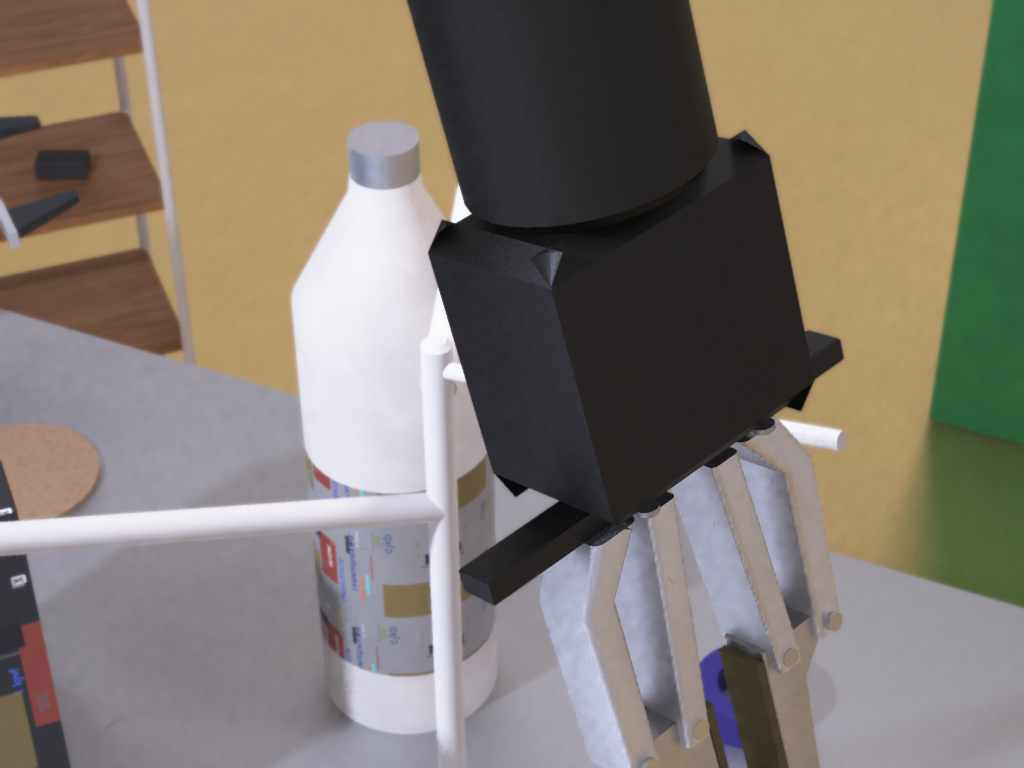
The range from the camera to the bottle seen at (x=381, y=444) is 0.85 meters.
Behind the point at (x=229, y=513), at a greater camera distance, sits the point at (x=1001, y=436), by 2.03 meters.
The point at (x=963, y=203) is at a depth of 2.48 meters.
